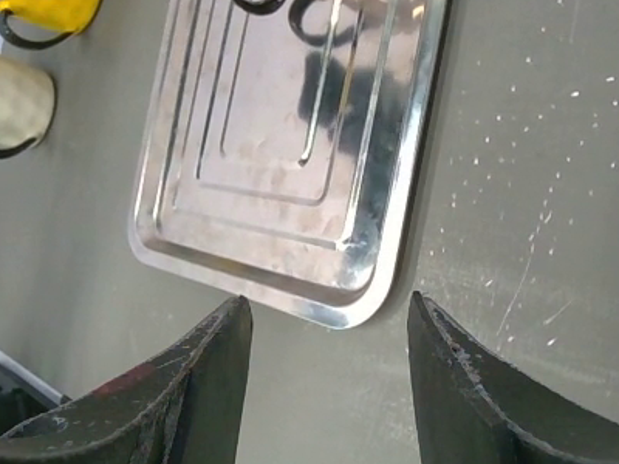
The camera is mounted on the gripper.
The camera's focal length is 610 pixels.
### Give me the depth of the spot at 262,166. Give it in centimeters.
40.4

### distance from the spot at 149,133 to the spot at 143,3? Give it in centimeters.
13.2

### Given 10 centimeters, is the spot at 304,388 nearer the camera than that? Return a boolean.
false

